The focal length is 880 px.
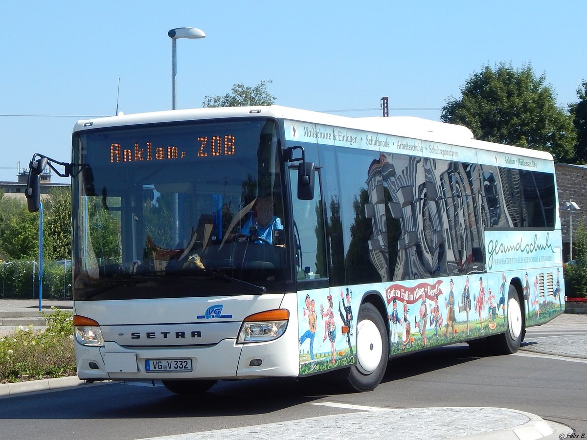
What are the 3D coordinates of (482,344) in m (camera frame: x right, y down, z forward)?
(3.24, 2.14, 15.02)

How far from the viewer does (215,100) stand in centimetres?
4584

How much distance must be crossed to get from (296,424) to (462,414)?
162cm

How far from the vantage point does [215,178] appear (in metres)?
9.12

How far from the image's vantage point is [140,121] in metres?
9.55

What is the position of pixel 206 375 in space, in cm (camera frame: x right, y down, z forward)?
(-90, 159, 898)

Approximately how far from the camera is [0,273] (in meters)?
50.1

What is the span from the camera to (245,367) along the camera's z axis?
29.3ft

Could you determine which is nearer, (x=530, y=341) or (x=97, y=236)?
(x=97, y=236)

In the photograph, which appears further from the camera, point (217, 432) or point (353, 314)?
point (353, 314)

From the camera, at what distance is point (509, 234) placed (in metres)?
14.7

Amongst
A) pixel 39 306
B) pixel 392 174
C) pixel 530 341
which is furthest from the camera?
pixel 39 306

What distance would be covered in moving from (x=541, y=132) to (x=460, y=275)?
4961 cm

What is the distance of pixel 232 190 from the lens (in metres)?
9.06

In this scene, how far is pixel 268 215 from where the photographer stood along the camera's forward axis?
903 centimetres

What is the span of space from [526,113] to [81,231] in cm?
5378

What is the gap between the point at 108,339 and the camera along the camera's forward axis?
9.37 metres

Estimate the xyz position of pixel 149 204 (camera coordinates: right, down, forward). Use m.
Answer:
(-1.53, -0.17, 9.27)

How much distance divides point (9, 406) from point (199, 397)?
2343 millimetres

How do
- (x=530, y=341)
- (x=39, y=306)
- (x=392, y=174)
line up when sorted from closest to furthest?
1. (x=392, y=174)
2. (x=530, y=341)
3. (x=39, y=306)

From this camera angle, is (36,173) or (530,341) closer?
(36,173)

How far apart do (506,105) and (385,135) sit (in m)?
50.3

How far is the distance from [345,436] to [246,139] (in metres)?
3.38
